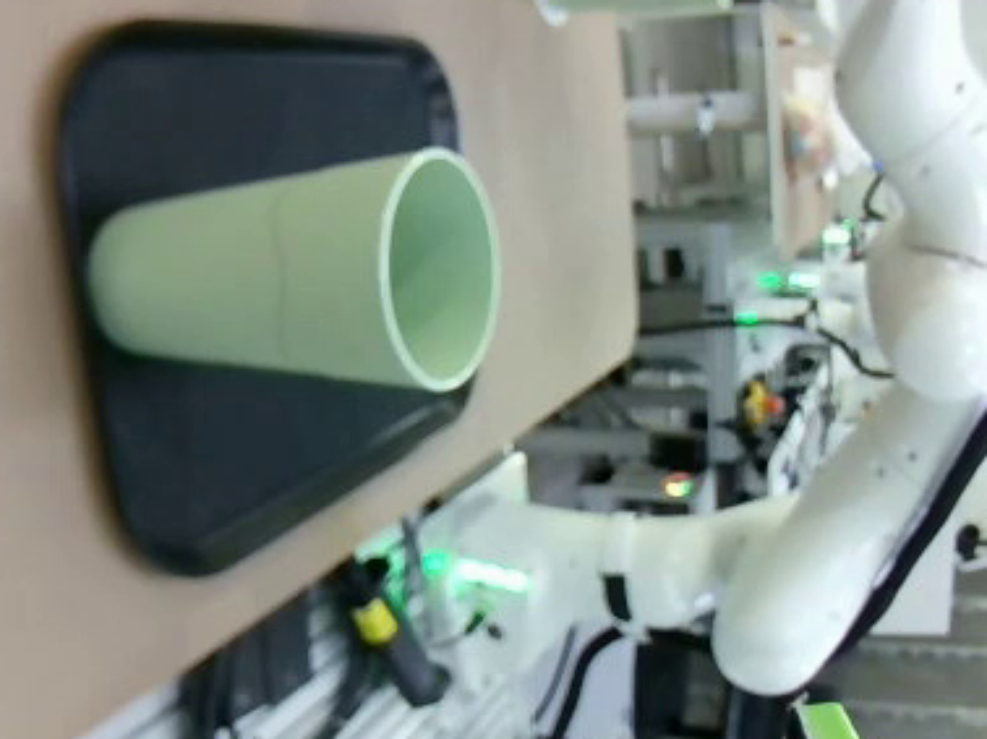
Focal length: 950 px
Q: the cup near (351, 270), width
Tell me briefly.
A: The cup near (351, 270) measures 7.4 cm across.
